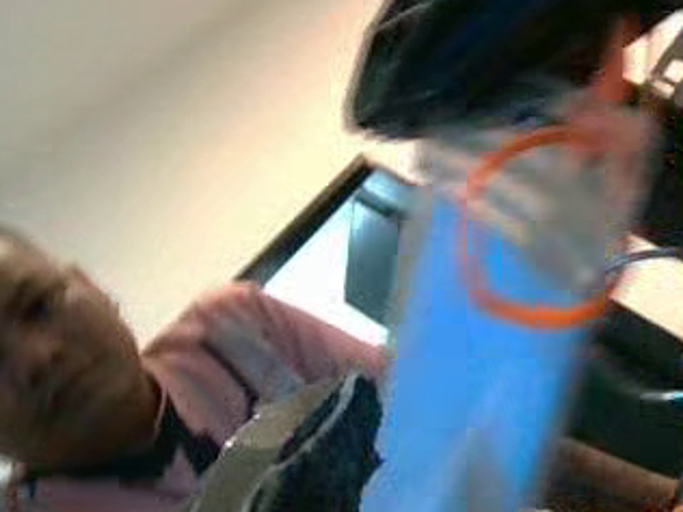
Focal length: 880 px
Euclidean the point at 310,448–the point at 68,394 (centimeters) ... 69
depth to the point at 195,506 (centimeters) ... 9
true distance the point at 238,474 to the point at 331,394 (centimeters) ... 2
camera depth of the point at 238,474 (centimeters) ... 9
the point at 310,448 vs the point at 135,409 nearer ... point at 310,448
